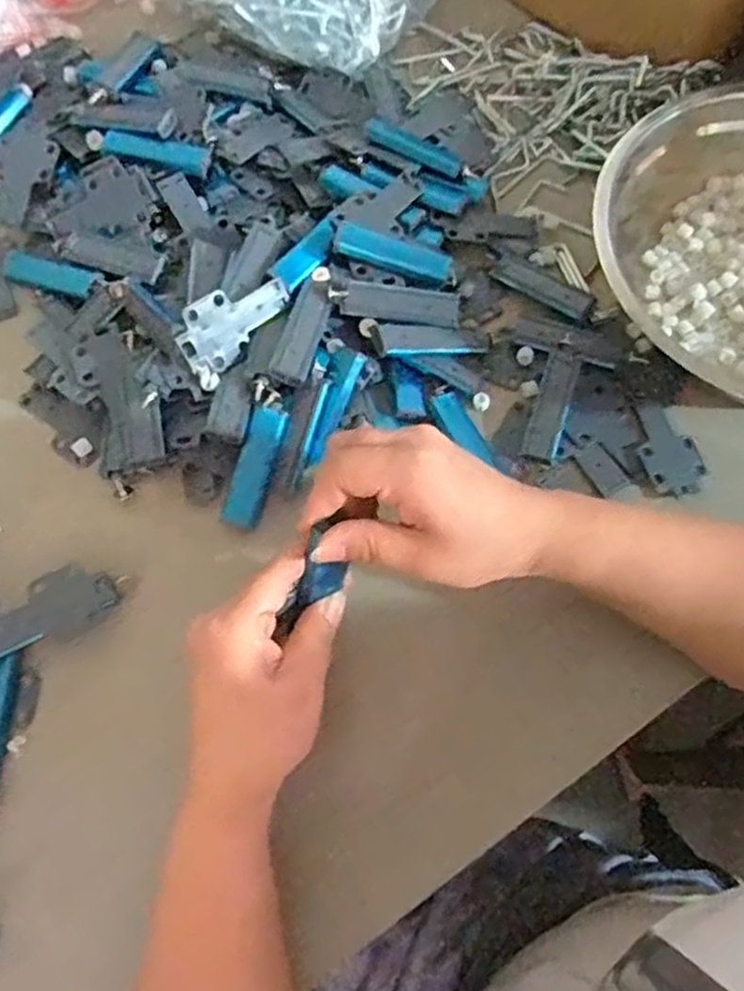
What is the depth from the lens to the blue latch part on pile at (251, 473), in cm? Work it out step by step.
Edge pixels: (276, 402), (236, 528)
Actual size across the line of sight ≈ 8.0 cm
Apparent size = sqrt((276 - 236)^2 + (528 - 402)^2) = 132 px
Focal length ≈ 750 px
Depth = focal length * actual size / apparent size = 750 * 8.0 / 132 = 45.5 cm
